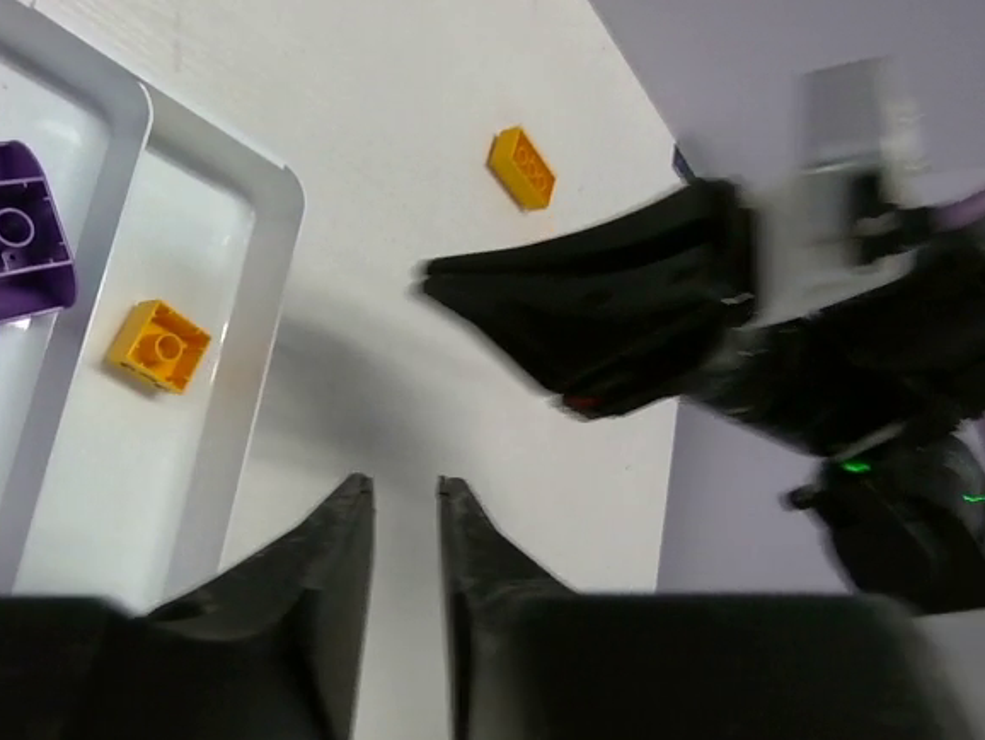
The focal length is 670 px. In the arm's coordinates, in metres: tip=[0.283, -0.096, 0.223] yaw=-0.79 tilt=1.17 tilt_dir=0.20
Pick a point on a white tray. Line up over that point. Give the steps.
White tray: pixel (79, 481)
Going straight down, the gripper lands at: (43, 455)
Offset right in the picture ≈ 0.023 m
Offset up in the picture ≈ -0.013 m
Picture right, in the arm's axes = (cos(yaw), sin(yaw)) = (cos(-0.79), sin(-0.79)) = (0.704, -0.710)
Picture up, in the arm's axes = (-sin(yaw), cos(yaw)) = (0.710, 0.704)
Move = offset right × picture right + offset up × picture up = 0.023 × (0.704, -0.710) + (-0.013) × (0.710, 0.704) = (0.007, -0.025) m
Target = tip + move = (0.283, -0.096) + (0.007, -0.025) = (0.290, -0.121) m
Length of the move = √(0.007² + (-0.025)²) = 0.026 m
Lined up to begin with (within 0.02 m)? 0.026 ≥ 0.02, so no
